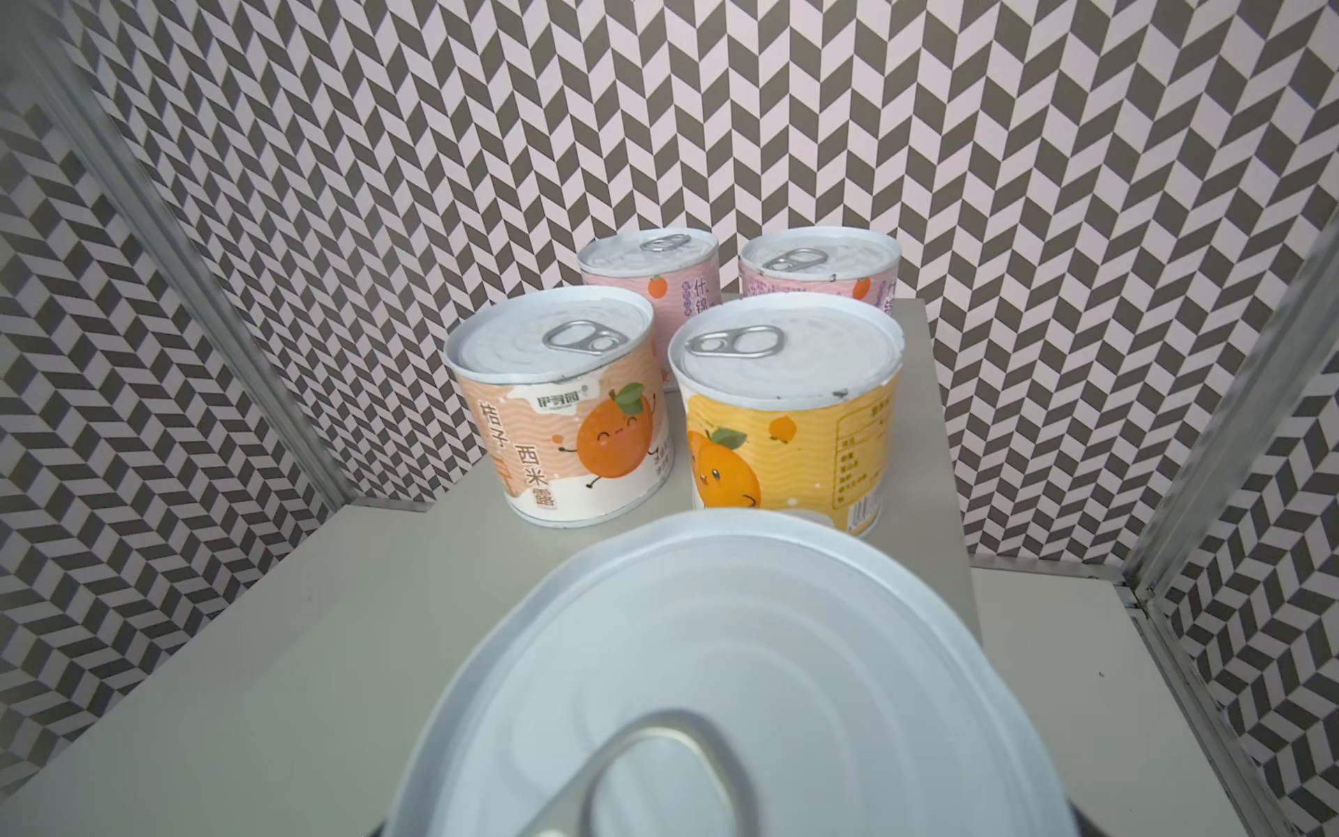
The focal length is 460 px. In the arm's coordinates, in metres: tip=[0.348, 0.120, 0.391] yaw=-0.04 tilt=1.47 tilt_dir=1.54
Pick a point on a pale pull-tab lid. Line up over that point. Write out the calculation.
Pale pull-tab lid: pixel (607, 338)
Spot straight below the gripper: (725, 787)
Gap right in the picture ~ -0.034 m
Gap up in the picture ~ 0.107 m
Picture right, in the arm's axes = (cos(yaw), sin(yaw)) = (cos(-0.04), sin(-0.04)) = (0.999, -0.040)
Picture up, in the arm's axes = (-sin(yaw), cos(yaw)) = (0.040, 0.999)
Move = gap right * picture right + gap up * picture up = -0.034 * (0.999, -0.040) + 0.107 * (0.040, 0.999) = (-0.030, 0.108) m
Goal = tip + move = (0.348, 0.120) + (-0.030, 0.108) = (0.318, 0.228) m
Distance to move = sqrt((-0.030)**2 + 0.108**2) = 0.112 m
Lined up before the move (within 0.02 m)? 0.112 >= 0.02, so no
